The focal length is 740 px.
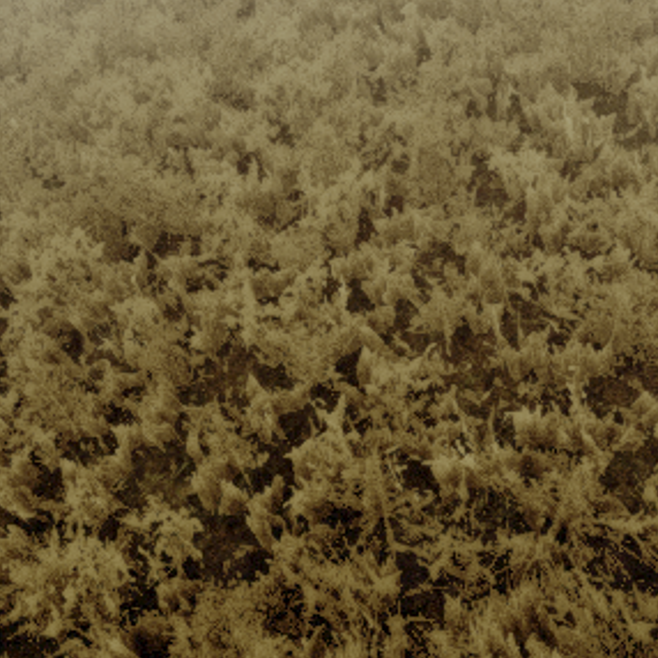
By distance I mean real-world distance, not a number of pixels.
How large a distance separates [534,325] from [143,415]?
8.33ft

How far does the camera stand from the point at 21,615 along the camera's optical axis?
158 inches

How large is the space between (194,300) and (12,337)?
1.51m

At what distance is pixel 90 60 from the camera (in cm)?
711

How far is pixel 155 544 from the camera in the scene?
14.8ft

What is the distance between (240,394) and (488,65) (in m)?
3.71

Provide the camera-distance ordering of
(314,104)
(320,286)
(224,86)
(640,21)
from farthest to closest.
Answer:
(224,86) > (314,104) > (640,21) > (320,286)

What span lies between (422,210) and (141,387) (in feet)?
7.80

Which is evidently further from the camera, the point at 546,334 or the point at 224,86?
the point at 224,86

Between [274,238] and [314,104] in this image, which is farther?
[314,104]

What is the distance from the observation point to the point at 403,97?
20.2 feet

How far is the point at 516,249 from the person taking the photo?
17.2ft

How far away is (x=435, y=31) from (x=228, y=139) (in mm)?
2033

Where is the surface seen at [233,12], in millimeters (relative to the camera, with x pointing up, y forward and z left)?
(3456, 7563, 1049)

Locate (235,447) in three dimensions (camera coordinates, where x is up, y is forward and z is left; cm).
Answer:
(-68, 447, 59)

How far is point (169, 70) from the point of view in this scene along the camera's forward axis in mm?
6500

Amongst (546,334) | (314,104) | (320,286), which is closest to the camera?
(546,334)

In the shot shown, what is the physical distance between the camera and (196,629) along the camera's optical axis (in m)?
3.49

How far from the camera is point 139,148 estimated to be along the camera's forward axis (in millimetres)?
6325

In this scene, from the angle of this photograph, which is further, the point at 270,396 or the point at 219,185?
the point at 219,185

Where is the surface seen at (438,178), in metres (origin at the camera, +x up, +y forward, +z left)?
(1.15, 5.56, -0.77)

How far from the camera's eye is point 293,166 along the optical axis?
5.92m

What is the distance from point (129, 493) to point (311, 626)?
1574mm
